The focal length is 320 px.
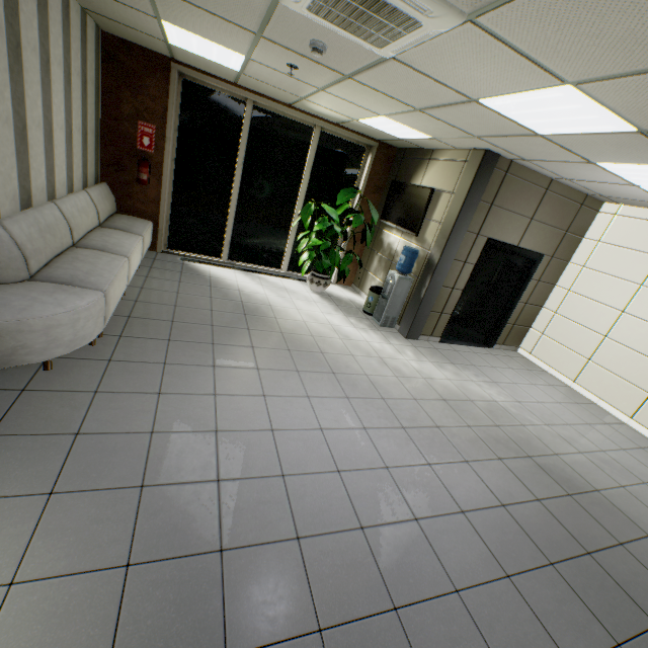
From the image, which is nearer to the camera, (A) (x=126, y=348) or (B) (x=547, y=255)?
(A) (x=126, y=348)

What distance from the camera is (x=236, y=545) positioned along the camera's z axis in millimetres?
2047

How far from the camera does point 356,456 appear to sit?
303 cm

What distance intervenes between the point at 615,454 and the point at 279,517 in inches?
189

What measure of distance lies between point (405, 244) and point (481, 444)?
405 centimetres

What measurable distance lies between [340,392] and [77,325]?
2739mm

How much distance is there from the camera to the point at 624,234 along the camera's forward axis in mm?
5766

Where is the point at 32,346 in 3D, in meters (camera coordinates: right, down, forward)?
(-2.38, 0.19, 2.65)

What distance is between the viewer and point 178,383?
128 inches

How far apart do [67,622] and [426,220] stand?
635 cm

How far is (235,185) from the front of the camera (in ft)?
21.6

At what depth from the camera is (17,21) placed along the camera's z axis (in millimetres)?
2869

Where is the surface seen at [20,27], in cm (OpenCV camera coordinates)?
(-274, -267, 292)

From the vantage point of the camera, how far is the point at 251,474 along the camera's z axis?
2539mm

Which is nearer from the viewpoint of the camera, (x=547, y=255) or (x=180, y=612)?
(x=180, y=612)

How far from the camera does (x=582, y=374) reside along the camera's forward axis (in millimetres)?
6113

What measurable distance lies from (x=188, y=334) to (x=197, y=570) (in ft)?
9.10

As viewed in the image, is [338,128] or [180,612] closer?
[180,612]

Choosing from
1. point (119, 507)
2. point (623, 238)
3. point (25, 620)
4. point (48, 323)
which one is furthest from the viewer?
point (623, 238)

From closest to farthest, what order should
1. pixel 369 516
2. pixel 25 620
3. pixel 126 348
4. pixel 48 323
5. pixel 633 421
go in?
pixel 25 620 → pixel 369 516 → pixel 48 323 → pixel 126 348 → pixel 633 421

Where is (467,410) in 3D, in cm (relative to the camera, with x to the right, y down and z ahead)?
(192, 116, 435)

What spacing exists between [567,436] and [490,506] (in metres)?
2.41

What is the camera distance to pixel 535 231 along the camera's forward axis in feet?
19.4
